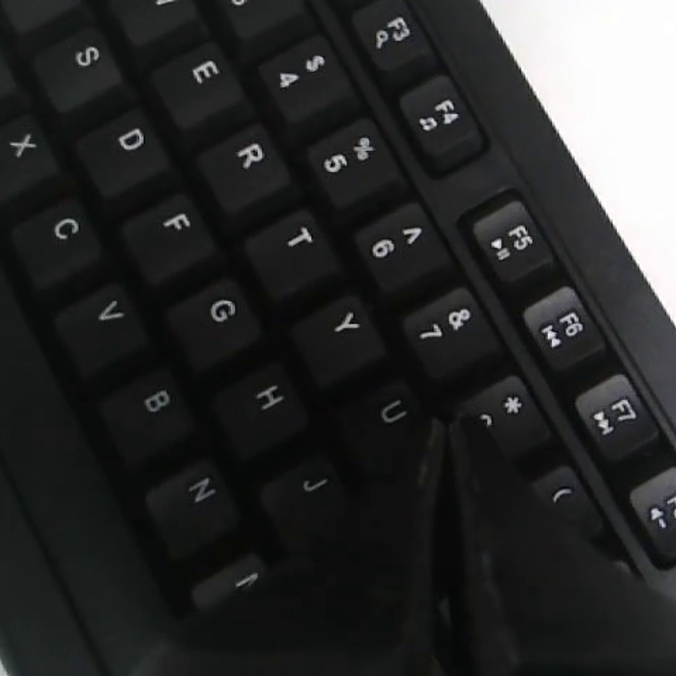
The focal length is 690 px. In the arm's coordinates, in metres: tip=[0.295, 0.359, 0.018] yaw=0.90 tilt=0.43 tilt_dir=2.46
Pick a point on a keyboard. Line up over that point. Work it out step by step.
Keyboard: at (299, 228)
Going straight down, the gripper lands at: (444, 494)
Gap right in the picture: about -0.028 m
Gap up in the picture: about 0.050 m
Picture right, in the arm's axes = (cos(yaw), sin(yaw)) = (cos(0.90), sin(0.90)) = (0.622, 0.783)
Picture up, in the arm's axes = (-sin(yaw), cos(yaw)) = (-0.783, 0.622)
Move = gap right * picture right + gap up * picture up = -0.028 * (0.622, 0.783) + 0.050 * (-0.783, 0.622) = (-0.057, 0.009) m
Target = tip + move = (0.295, 0.359) + (-0.057, 0.009) = (0.238, 0.368) m
Length of the move = sqrt((-0.057)^2 + 0.009^2) = 0.058 m
Lined up already (within 0.02 m)? 0.058 >= 0.02, so no
